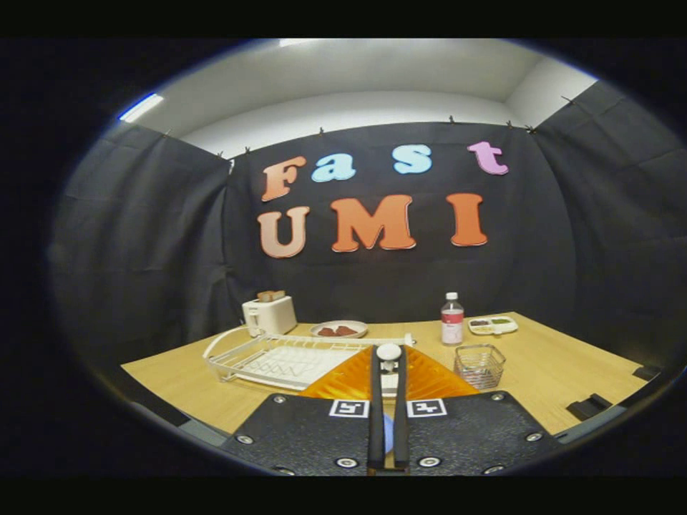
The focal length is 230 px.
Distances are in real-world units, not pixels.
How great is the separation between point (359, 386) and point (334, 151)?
3.769ft

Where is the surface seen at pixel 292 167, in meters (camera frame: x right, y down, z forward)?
(-0.273, -0.518, 1.094)

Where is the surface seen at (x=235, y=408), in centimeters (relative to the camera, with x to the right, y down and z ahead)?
(-23.0, 32.7, 32.6)

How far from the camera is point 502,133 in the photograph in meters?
0.821

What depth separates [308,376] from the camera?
1.519 ft

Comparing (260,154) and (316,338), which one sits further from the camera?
(260,154)

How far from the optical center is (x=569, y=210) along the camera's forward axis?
68.5 centimetres

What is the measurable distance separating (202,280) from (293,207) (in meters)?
0.616

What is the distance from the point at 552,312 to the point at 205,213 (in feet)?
5.886

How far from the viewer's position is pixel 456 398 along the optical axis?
6.4 cm

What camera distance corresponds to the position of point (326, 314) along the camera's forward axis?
998 mm

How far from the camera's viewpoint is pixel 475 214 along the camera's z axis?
85.1 cm

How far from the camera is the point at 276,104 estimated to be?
1.354m

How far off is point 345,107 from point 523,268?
4.880 ft

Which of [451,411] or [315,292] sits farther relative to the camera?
[315,292]

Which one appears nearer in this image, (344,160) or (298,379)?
(298,379)

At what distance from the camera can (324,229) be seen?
1.019 metres

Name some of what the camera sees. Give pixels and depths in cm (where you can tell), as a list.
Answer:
- spoon (387, 352)
- orange plate (340, 383): 9.5 cm
